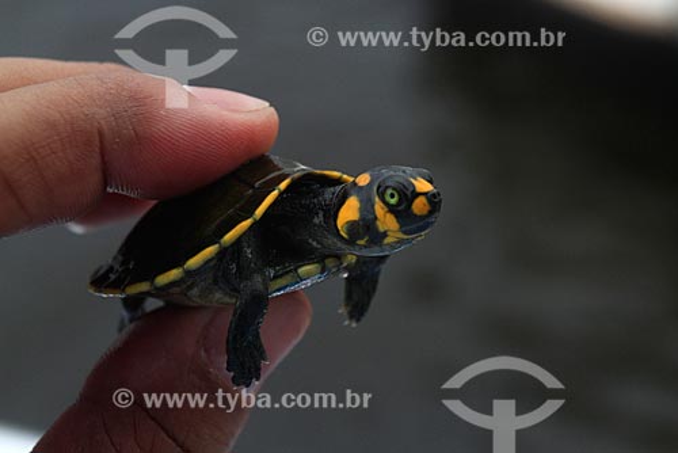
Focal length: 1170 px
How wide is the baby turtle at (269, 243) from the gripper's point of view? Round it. ~0.03 metres.
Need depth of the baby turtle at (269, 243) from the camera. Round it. ~0.17 metres.
